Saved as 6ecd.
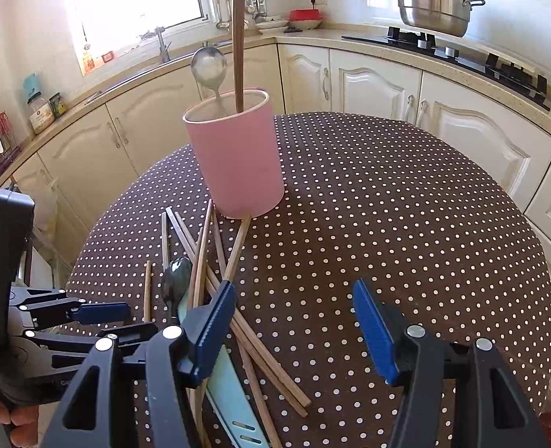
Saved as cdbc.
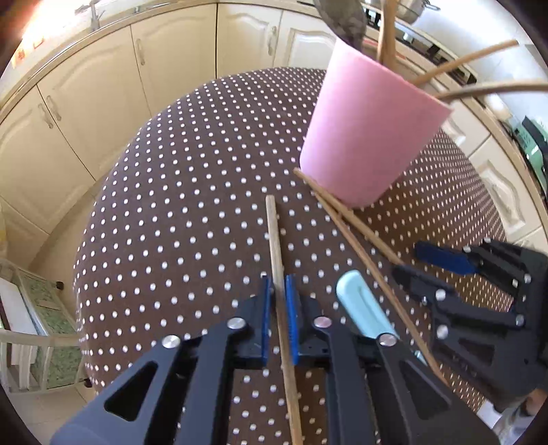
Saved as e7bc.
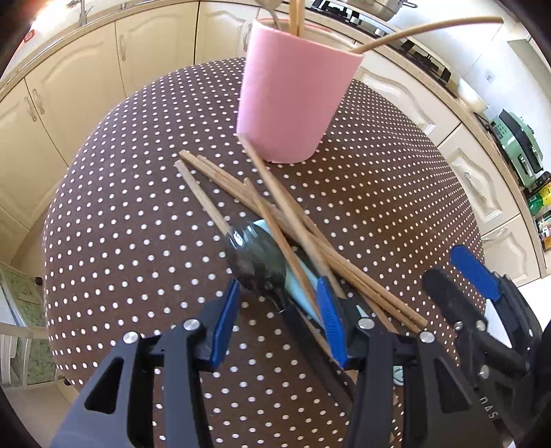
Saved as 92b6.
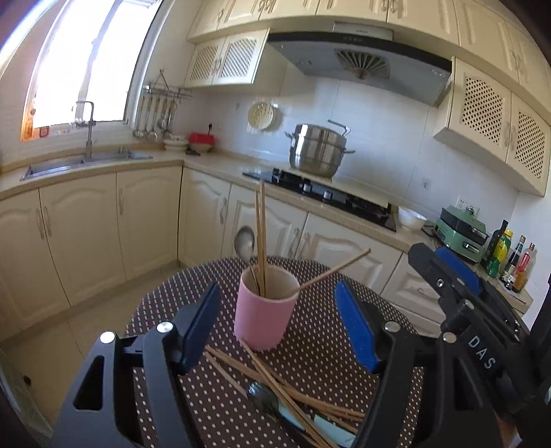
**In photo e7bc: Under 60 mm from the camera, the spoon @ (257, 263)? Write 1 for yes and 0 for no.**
0

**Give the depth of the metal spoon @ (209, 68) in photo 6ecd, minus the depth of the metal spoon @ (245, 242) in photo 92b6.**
-74 mm

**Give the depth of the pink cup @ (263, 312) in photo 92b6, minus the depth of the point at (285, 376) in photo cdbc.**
147 mm

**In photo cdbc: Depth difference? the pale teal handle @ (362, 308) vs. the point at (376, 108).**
40 mm

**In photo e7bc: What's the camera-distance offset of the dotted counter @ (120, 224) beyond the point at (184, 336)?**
57 mm

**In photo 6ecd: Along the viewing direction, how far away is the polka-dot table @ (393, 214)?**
224 mm

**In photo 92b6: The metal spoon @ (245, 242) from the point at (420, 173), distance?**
1219 mm

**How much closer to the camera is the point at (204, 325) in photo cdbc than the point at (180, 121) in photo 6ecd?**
928 mm

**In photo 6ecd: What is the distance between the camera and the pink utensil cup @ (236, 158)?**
203 mm

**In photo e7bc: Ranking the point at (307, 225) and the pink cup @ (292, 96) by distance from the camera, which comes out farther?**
the point at (307, 225)

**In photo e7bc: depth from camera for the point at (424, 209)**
207 mm

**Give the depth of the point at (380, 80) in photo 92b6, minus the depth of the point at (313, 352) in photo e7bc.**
789 mm

